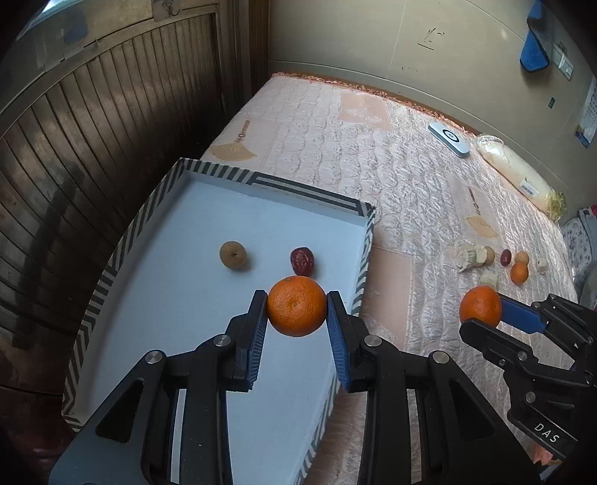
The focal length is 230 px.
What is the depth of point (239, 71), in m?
0.495
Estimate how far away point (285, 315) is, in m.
0.106
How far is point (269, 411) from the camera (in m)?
0.151
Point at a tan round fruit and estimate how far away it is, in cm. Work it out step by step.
Location: (233, 254)
Opposite edges: (226, 242), (239, 268)
Apparent size = sqrt((239 - 226)**2 + (268 - 242)**2) = 29 px
Real size ~ 2.6 cm
Depth = focal length * real size / apparent size = 230 * 2.6 / 29 = 20.6 cm
